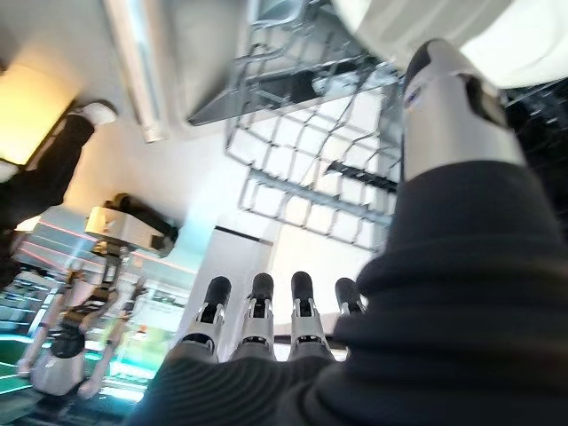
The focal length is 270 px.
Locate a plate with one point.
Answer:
(435,21)

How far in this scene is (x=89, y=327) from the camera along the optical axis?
6.866ft

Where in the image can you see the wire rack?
(311, 169)
